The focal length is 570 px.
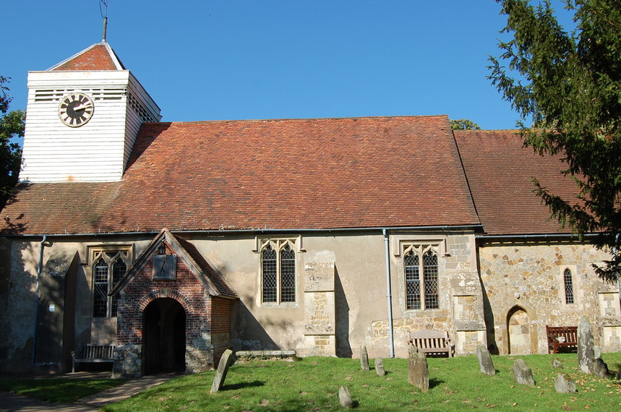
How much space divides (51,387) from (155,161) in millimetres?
10979

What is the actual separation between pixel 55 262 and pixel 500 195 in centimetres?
1734

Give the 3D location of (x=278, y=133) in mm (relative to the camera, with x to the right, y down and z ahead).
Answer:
(-1419, -3246, 25410)

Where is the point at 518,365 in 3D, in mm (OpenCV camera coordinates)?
(5037, 3857, 13499)

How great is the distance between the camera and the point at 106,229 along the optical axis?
20983 millimetres

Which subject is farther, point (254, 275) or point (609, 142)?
point (254, 275)

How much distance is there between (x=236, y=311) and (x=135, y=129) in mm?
10507

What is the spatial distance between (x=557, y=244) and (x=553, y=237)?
348 mm

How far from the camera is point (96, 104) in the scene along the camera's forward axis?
24.7 m

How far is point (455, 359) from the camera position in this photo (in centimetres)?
1774

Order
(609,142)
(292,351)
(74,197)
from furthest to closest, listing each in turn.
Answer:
(74,197) > (292,351) > (609,142)

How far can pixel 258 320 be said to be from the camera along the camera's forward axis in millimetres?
20126

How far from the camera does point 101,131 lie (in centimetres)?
2435

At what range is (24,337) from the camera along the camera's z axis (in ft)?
67.1

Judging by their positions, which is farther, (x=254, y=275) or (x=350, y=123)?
(x=350, y=123)

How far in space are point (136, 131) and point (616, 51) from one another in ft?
67.0

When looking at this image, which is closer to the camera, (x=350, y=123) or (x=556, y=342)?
(x=556, y=342)

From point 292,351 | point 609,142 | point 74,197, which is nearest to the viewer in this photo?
point 609,142

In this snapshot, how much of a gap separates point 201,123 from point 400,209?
418 inches

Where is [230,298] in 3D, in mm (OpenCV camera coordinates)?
(-2717, 3154, 19320)

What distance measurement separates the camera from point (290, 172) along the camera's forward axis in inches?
909

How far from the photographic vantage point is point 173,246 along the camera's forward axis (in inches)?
708

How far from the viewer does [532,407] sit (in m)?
11.2
